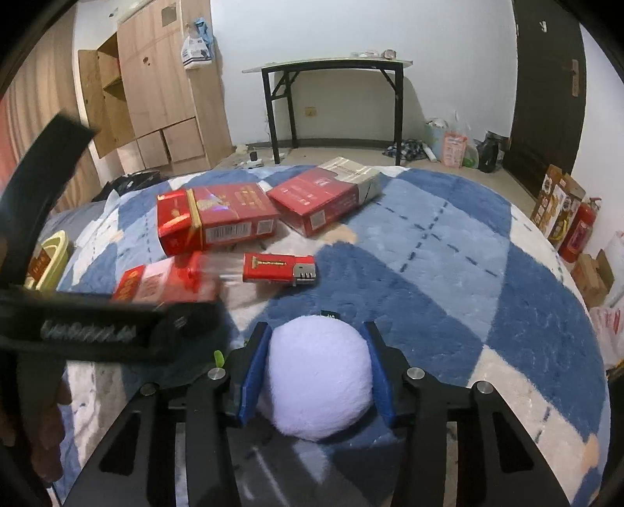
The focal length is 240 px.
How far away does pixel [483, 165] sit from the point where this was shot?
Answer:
1344 millimetres
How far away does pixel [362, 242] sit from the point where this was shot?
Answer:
170 millimetres
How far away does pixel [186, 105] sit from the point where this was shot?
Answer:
1232 millimetres
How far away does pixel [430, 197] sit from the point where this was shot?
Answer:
197 millimetres
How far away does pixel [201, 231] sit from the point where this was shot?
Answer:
146 millimetres
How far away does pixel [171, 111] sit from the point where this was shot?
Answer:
1255 millimetres
